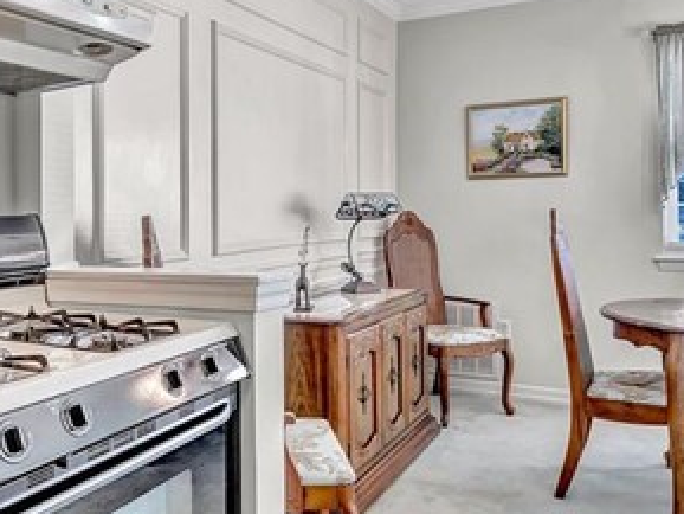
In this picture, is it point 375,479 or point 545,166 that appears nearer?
point 375,479

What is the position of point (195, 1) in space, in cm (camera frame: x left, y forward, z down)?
(58, 270, -100)

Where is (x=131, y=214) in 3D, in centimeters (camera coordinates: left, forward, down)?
(73, 237, -15)

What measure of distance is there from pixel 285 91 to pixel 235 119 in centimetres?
50

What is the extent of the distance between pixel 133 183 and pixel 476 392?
122 inches

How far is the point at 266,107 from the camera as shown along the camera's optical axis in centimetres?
323

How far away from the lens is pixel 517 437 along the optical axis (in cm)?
393

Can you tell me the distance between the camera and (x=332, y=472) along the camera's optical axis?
2071mm

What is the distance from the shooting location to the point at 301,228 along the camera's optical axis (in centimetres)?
359

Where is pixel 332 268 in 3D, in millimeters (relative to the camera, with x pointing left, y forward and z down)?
(72, 3977, 59)

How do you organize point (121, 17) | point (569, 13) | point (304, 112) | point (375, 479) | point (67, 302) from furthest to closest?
point (569, 13) > point (304, 112) > point (375, 479) > point (67, 302) > point (121, 17)

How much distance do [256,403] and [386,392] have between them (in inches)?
66.0

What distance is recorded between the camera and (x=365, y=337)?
295cm

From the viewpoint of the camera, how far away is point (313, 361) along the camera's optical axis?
9.12 feet

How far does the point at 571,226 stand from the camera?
15.0 ft

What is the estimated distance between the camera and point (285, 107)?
3.41m

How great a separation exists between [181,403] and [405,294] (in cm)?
227

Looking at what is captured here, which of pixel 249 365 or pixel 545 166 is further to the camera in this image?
pixel 545 166

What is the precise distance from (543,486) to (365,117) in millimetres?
2271

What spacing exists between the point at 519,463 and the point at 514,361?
4.05 feet

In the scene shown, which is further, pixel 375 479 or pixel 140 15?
pixel 375 479

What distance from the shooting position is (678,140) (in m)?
4.26

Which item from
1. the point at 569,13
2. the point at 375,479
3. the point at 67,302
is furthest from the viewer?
the point at 569,13
